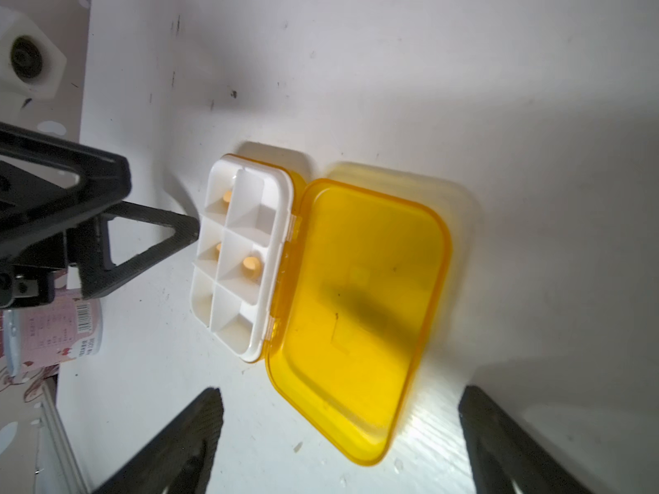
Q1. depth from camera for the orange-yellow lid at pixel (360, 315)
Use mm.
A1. ~122 mm

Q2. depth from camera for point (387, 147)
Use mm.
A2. ~111 mm

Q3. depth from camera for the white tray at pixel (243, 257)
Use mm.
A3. ~153 mm

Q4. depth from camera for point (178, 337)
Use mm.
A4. ~217 mm

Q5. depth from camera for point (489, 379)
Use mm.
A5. ~92 mm

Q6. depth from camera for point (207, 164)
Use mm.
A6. ~190 mm

